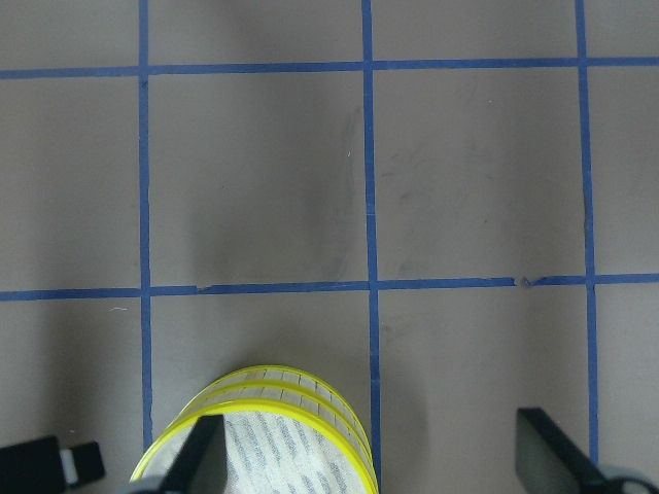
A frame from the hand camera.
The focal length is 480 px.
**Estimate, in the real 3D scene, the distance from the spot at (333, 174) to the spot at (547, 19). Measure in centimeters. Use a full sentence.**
Measured in 3D, the distance from the spot at (333, 174) to the spot at (547, 19) is 29.3cm.

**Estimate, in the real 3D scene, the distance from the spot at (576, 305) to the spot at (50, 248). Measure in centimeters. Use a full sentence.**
Measured in 3D, the distance from the spot at (576, 305) to the spot at (50, 248) is 57.3cm.

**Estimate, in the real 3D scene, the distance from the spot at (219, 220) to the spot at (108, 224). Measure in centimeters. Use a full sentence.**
Measured in 3D, the distance from the spot at (219, 220) to the spot at (108, 224) is 11.9cm.

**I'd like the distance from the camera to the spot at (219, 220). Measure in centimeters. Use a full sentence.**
The spot at (219, 220) appears at a camera distance of 51.4cm.

